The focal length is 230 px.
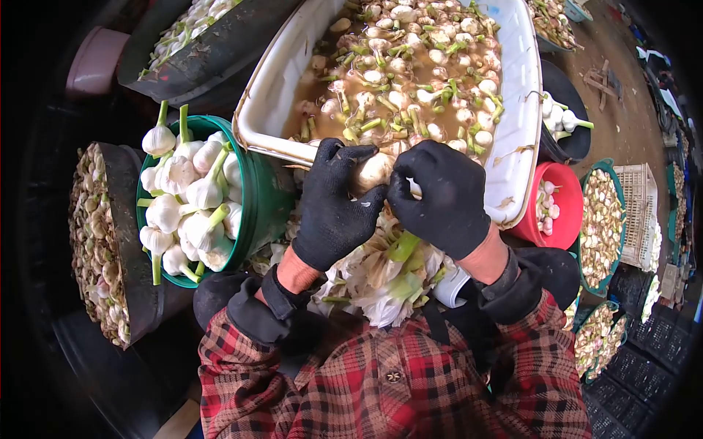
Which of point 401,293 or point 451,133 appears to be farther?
point 451,133

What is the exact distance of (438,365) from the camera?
0.686 ft

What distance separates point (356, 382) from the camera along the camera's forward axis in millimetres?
214

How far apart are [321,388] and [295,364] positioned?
0.14 m

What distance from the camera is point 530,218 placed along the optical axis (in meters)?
0.45

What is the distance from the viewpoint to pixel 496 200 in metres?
0.36

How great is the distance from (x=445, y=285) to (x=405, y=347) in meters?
0.26

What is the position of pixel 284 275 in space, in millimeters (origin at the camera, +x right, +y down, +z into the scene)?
(-82, 48, 209)

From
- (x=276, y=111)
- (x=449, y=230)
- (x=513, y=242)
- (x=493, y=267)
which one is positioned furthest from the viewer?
(x=513, y=242)

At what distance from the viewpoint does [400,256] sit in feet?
1.19

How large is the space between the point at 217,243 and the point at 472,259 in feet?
1.13

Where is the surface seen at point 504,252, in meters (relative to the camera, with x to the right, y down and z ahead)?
(0.149, 0.029, 0.212)

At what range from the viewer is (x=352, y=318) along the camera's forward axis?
0.39 m

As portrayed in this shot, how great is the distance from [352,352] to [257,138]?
32.6cm

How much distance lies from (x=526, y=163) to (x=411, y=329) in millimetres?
354

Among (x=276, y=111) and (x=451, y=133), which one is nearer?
(x=276, y=111)

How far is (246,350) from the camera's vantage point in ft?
0.65

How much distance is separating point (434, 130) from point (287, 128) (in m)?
0.30

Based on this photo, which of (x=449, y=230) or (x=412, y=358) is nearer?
(x=449, y=230)

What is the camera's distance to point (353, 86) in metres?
0.41

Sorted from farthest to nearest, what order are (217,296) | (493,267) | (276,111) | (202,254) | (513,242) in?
(513,242) → (276,111) → (202,254) → (217,296) → (493,267)

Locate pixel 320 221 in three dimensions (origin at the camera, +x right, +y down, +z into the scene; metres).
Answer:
(-0.041, -0.005, 0.196)

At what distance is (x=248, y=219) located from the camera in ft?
0.99
